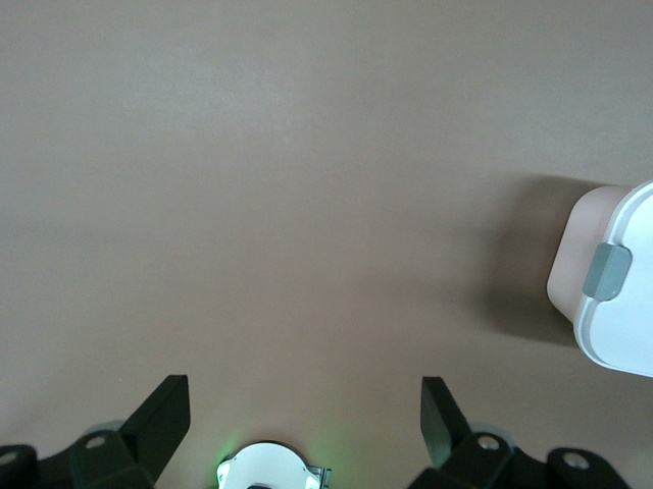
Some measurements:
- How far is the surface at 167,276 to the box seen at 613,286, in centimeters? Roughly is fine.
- 57 centimeters.
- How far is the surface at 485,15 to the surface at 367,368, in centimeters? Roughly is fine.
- 52 centimeters.
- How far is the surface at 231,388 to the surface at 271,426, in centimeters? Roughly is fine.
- 9 centimeters.
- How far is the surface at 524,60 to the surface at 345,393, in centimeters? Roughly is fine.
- 54 centimeters.
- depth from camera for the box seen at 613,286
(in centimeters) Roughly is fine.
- 41 centimeters.
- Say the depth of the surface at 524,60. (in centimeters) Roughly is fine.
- 51 centimeters.
